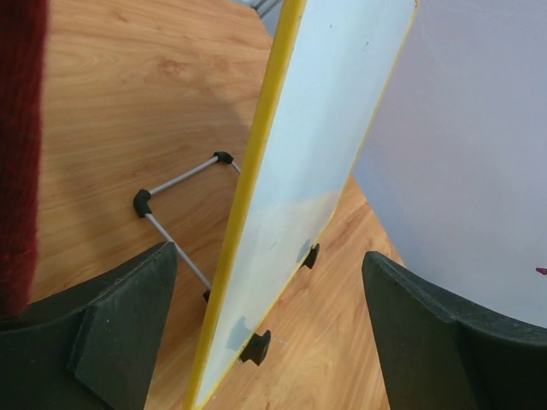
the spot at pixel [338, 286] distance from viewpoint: 501 millimeters
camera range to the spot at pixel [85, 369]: 76 millimeters
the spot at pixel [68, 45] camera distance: 324 millimeters
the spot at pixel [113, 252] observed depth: 269 millimeters
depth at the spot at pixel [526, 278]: 720 millimeters
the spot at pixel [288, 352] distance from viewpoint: 367 millimeters
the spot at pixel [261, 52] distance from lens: 663 millimeters
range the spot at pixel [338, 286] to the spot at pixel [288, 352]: 157 millimeters
